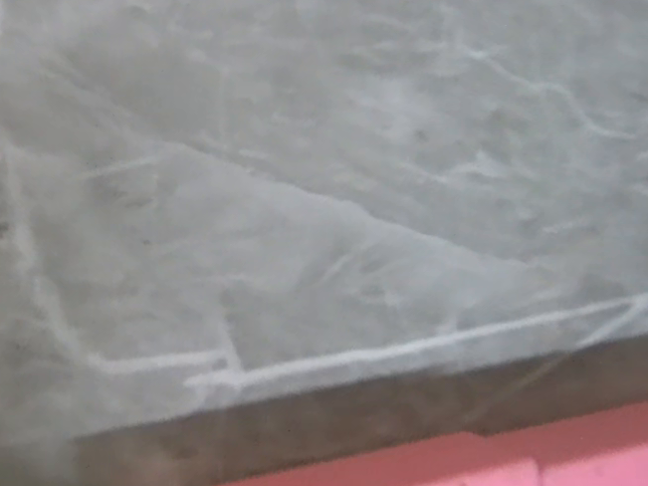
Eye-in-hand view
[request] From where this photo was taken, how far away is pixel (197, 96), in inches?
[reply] 4.1 in
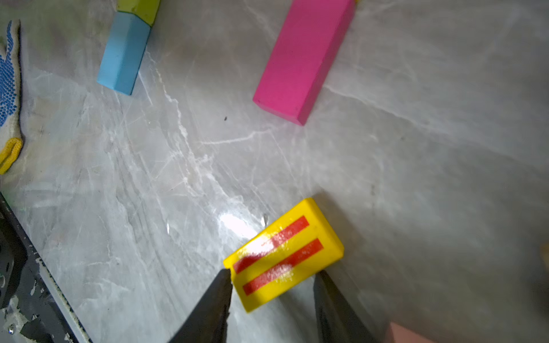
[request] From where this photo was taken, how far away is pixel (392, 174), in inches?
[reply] 3.5 in
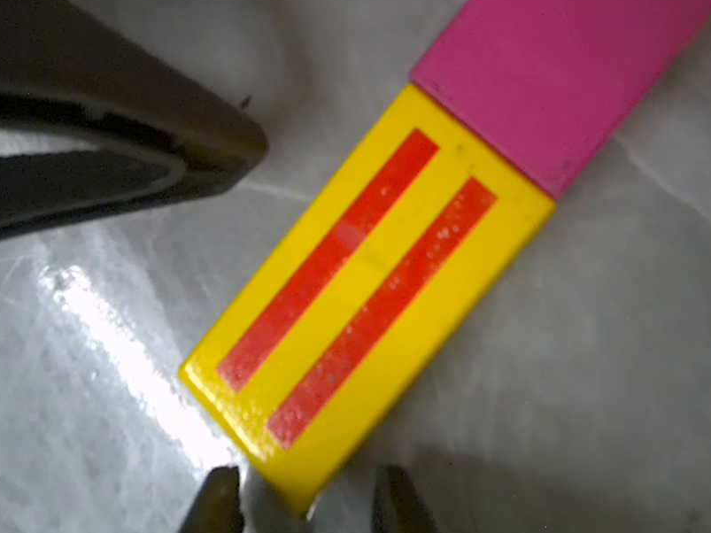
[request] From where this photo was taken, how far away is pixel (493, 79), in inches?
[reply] 3.5 in
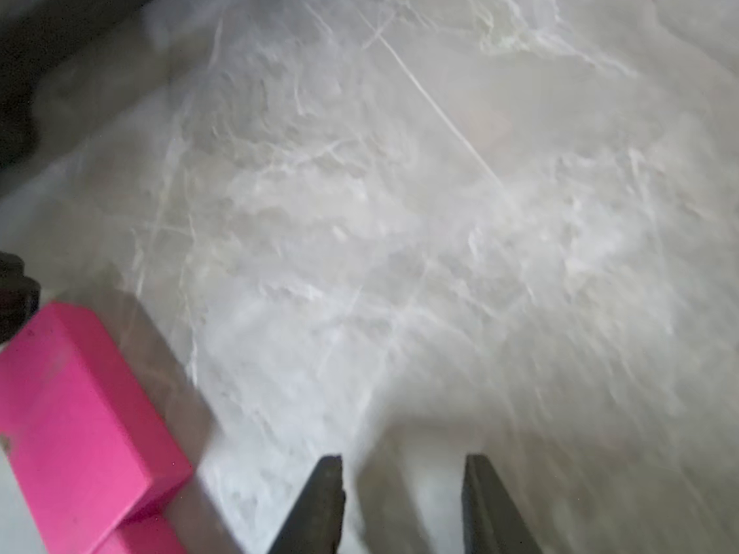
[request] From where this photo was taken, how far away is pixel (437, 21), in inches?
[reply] 5.4 in
